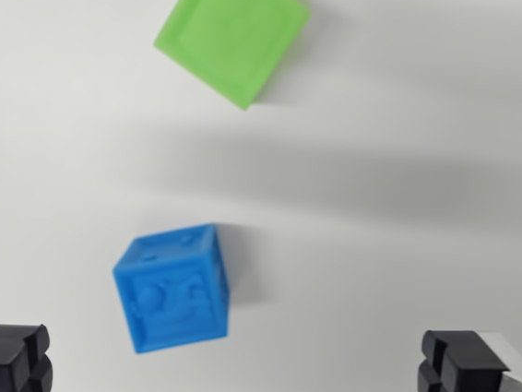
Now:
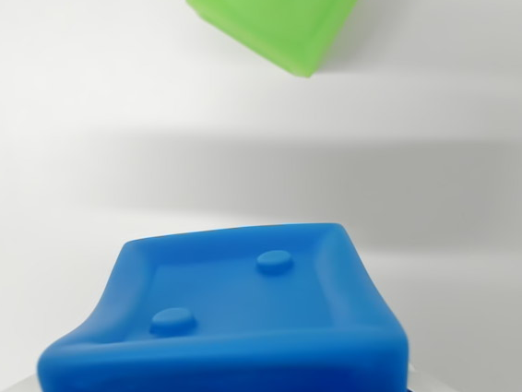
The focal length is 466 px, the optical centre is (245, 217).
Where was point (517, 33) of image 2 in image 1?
[421, 86]
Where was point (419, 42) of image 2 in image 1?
[343, 87]
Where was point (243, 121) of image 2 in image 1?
[201, 137]
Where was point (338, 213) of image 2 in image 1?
[273, 218]
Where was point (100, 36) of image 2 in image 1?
[89, 59]
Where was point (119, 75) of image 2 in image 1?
[101, 91]
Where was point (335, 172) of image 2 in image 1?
[273, 185]
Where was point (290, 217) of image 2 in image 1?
[235, 218]
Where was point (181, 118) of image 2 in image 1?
[150, 130]
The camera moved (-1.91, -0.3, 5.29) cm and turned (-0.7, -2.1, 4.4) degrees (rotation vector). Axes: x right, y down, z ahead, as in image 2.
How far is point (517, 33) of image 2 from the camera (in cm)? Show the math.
In image 1: (421, 86)
Lens distortion: small
Without the rotation = (421, 86) rotated by (0.7, 2.1, -4.4) degrees = (430, 64)
Parallax in x = 430 − 517 = -87 px
Pixels from centre = 430 − 245 = 185 px
Depth = (focal length × move right − pixels from centre × move ahead) ÷ parallax = (466 × (-1.91) − 185 × 5.29) ÷ (-87) = (-890.06 − 978.65) ÷ (-87) = -1868.71 ÷ (-87) = 21.5 cm
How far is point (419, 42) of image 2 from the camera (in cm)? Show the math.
In image 1: (343, 87)
Lens distortion: small
Without the rotation = (343, 87) rotated by (0.7, 2.1, -4.4) degrees = (351, 72)
Parallax in x = 351 − 419 = -68 px
Pixels from centre = 351 − 245 = 106 px
Depth = (focal length × move right − pixels from centre × move ahead) ÷ parallax = (466 × (-1.91) − 106 × 5.29) ÷ (-68) = (-890.06 − 560.74) ÷ (-68) = -1450.8 ÷ (-68) = 21.3 cm
